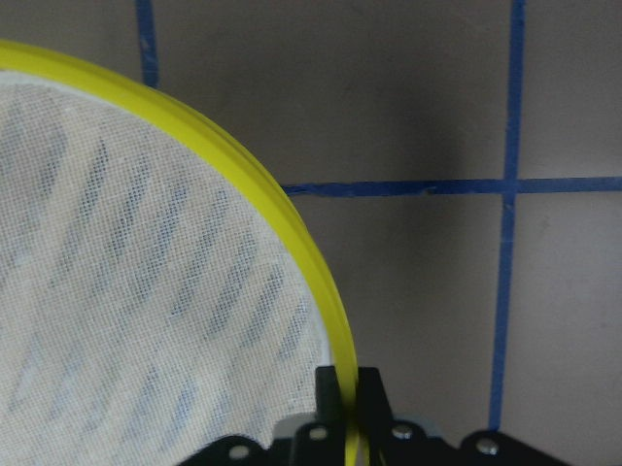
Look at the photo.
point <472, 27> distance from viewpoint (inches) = 11
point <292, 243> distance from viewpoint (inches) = 5
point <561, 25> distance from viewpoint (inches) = 12
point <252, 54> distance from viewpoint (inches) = 11
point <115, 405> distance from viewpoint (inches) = 7
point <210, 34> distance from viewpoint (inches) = 11
